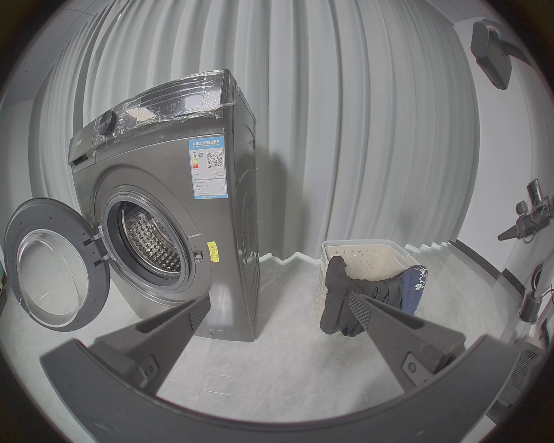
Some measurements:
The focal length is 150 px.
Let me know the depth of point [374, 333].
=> 6.5 cm.
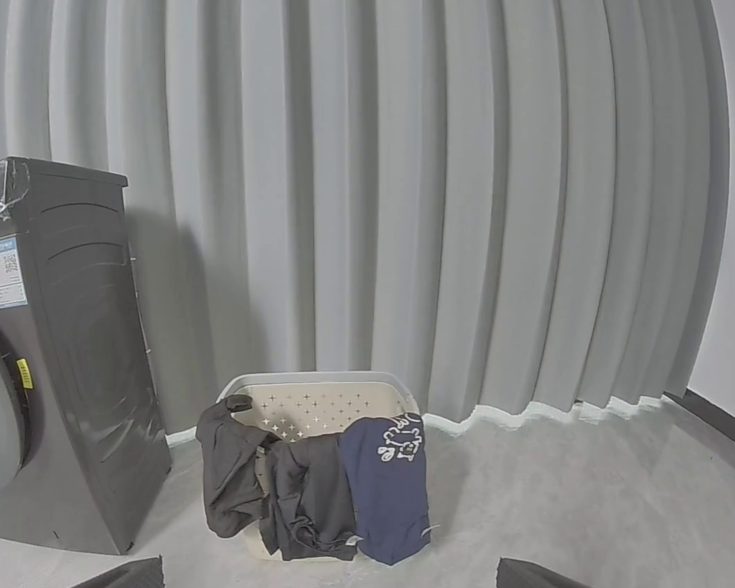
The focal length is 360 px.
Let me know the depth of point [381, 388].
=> 80.7 cm.
